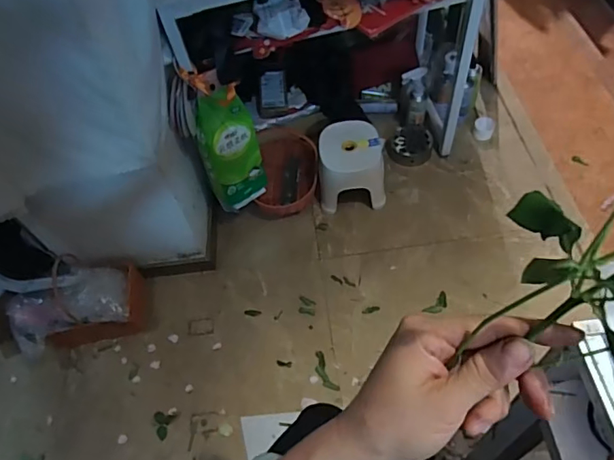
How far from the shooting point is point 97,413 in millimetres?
1288

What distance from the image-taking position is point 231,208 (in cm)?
151.2

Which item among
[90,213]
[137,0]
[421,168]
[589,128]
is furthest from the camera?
[589,128]

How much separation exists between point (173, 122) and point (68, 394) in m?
0.816

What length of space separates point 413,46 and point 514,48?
635 millimetres

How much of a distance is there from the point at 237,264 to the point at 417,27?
3.214ft

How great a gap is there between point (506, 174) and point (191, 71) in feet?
3.338

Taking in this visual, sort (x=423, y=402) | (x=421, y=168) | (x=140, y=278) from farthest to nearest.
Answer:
(x=421, y=168) → (x=140, y=278) → (x=423, y=402)

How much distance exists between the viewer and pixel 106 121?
39.54 inches

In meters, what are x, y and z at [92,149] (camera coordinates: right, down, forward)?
(-0.479, -0.180, 1.050)

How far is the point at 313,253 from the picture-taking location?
1513 millimetres

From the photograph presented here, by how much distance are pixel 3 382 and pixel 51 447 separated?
267 millimetres

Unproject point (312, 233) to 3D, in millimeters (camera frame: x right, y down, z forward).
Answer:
(15, 11, 1553)

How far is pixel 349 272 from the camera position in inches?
57.45

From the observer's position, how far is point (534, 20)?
216.4cm

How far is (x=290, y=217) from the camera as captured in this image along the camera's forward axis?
1592 millimetres

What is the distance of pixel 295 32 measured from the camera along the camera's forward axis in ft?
3.942

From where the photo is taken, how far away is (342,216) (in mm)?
1571

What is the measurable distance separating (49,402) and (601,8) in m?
2.812

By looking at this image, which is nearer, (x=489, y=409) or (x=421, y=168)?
(x=489, y=409)

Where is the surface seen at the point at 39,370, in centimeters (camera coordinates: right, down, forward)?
(-78.2, 41.2, 136.5)

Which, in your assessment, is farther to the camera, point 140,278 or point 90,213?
point 140,278
